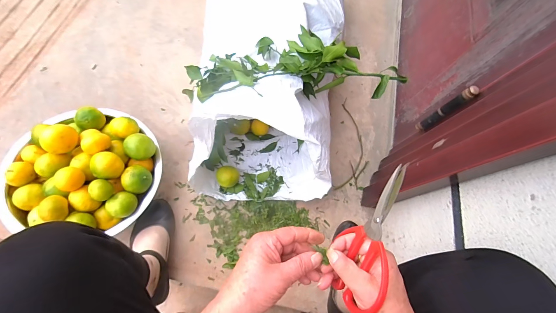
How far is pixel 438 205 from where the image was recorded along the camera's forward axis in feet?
1.75

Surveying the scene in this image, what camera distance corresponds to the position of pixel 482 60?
0.54m

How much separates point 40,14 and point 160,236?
35.74 inches

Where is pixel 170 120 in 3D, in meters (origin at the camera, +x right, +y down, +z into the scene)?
(-0.324, -0.110, 0.779)

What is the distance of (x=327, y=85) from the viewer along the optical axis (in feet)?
1.92

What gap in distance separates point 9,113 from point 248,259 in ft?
2.94

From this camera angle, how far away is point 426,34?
759 millimetres

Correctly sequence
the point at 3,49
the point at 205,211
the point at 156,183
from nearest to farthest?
the point at 156,183, the point at 205,211, the point at 3,49

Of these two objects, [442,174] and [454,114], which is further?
[454,114]

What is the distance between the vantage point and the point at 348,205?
0.76 meters

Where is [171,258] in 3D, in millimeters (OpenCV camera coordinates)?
(-266, 252, 643)

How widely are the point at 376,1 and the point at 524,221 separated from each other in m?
1.02

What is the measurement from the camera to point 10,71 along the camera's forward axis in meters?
0.79

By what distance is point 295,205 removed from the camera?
73.8 cm

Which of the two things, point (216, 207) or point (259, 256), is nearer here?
point (259, 256)

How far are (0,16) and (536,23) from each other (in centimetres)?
146.0

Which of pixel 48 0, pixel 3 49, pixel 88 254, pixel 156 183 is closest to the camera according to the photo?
pixel 88 254

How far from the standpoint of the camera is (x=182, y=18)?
903 mm

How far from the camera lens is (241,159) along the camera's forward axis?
29.42 inches

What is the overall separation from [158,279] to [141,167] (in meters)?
0.25

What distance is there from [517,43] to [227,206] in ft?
2.31

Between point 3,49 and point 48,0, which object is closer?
point 3,49

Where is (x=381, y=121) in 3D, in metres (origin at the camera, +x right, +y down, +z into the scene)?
(0.349, -0.119, 0.875)
